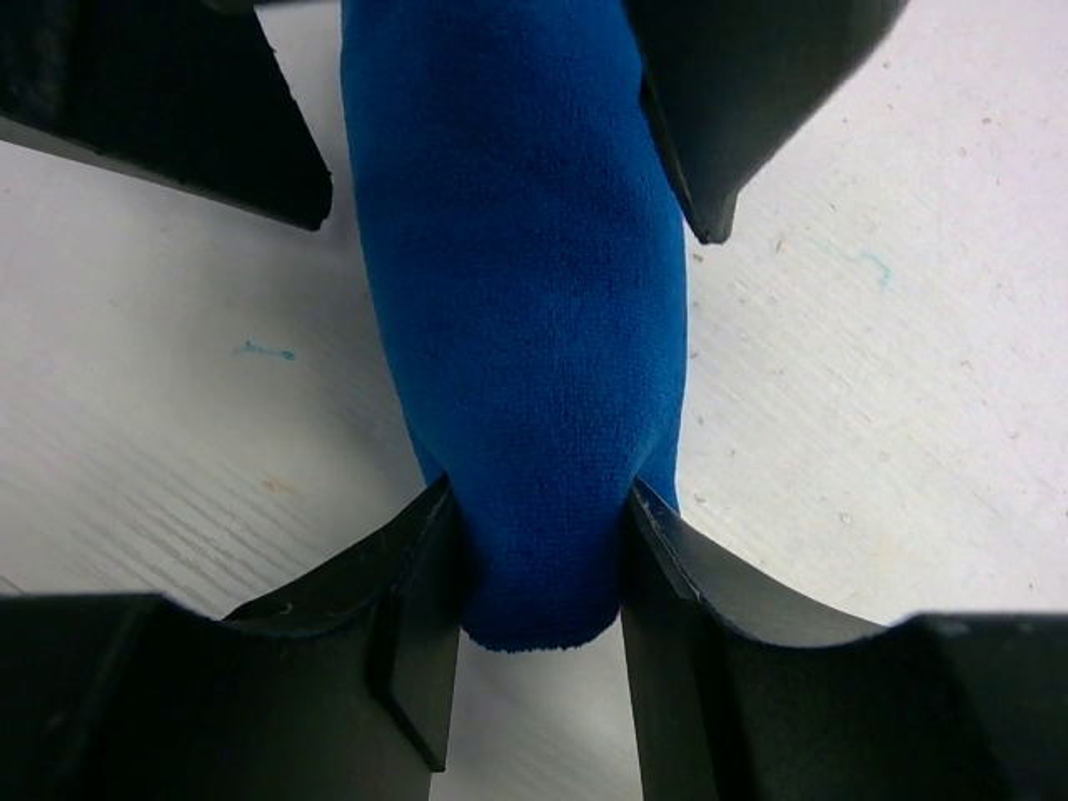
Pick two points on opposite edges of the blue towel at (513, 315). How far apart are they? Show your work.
Real size ≈ 6.6 cm
Opposite edges: (381, 333), (684, 294)
Size in the image = √((684 - 381)² + (333 - 294)²) = 305 px
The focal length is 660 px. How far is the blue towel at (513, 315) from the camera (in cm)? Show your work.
Depth = focal length × real size / size in the image = 660 × 6.6 / 305 = 14.3 cm
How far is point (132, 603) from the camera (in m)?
0.04
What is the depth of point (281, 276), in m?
0.18
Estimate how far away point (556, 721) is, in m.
0.18
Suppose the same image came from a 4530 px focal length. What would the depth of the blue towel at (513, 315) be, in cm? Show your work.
Depth = focal length × real size / size in the image = 4530 × 6.6 / 305 = 98.0 cm
